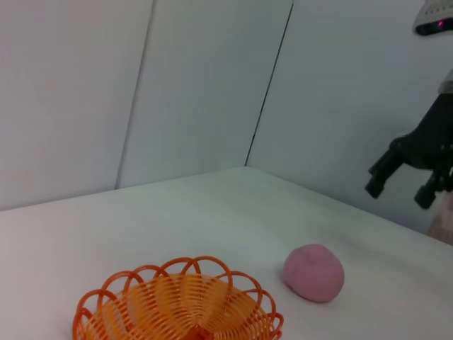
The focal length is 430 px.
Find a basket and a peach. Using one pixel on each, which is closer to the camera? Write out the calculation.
Basket: at (178, 310), depth ≈ 35.6 cm
Peach: at (314, 272), depth ≈ 44.5 cm
Depths: 35.6 < 44.5
Closer to the camera: basket
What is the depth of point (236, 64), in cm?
78.2
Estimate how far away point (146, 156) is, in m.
0.654
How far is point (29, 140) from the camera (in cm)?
47.6
